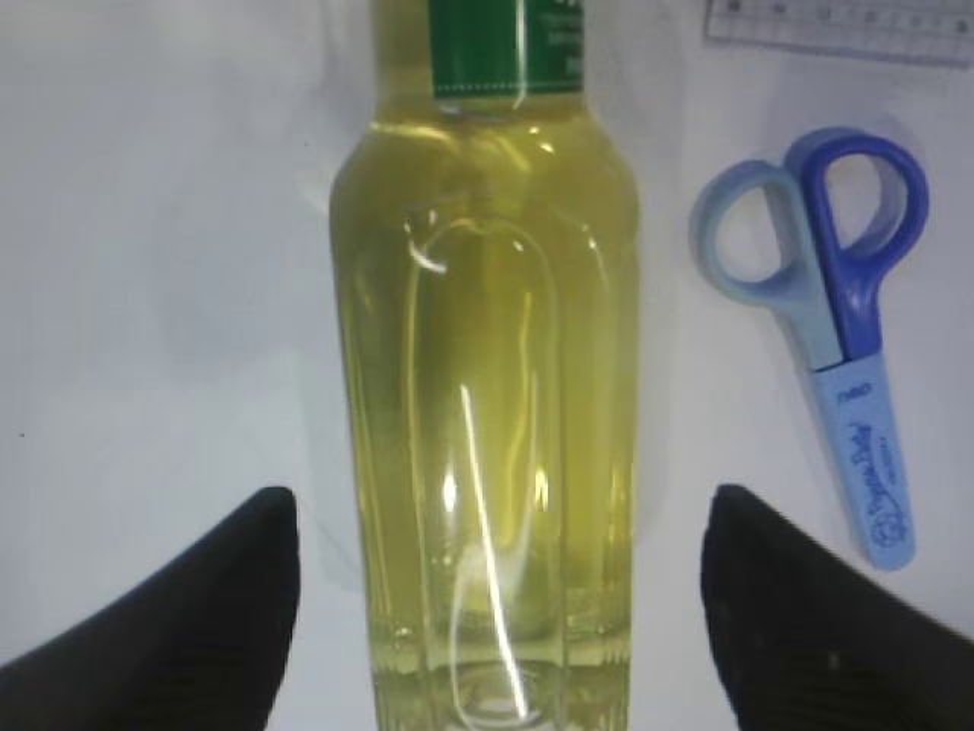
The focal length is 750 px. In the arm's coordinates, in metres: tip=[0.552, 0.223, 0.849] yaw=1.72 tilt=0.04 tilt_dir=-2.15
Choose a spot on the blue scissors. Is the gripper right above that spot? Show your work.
Blue scissors: at (824, 290)
Where the gripper would land: (506, 355)
Gap right in the picture ≈ 0.079 m
Gap up in the picture ≈ 0.020 m
Picture right, in the arm's axes = (cos(yaw), sin(yaw)) = (cos(1.72), sin(1.72)) = (-0.149, 0.989)
Picture up, in the arm's axes = (-sin(yaw), cos(yaw)) = (-0.989, -0.149)
Move = gap right × picture right + gap up × picture up = 0.079 × (-0.149, 0.989) + 0.020 × (-0.989, -0.149) = (-0.032, 0.075) m
Target = tip + move = (0.552, 0.223) + (-0.032, 0.075) = (0.520, 0.298) m
Distance to move = √((-0.032)² + 0.075²) = 0.082 m
Lined up (within 0.02 m)? 0.082 ≥ 0.02, so no
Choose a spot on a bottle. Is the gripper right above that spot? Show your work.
Bottle: at (484, 209)
Where the gripper would land: (506, 355)
Gap right in the picture ≈ -0.004 m
Gap up in the picture ≈ 0.048 m
Picture right, in the arm's axes = (cos(yaw), sin(yaw)) = (cos(1.72), sin(1.72)) = (-0.149, 0.989)
Picture up, in the arm's axes = (-sin(yaw), cos(yaw)) = (-0.989, -0.149)
Move = gap right × picture right + gap up × picture up = -0.004 × (-0.149, 0.989) + 0.048 × (-0.989, -0.149) = (-0.047, -0.011) m
Target = tip + move = (0.552, 0.223) + (-0.047, -0.011) = (0.505, 0.212) m
Distance to move = √((-0.047)² + (-0.011)²) = 0.048 m
Lined up (within 0.02 m)? 0.048 ≥ 0.02, so no
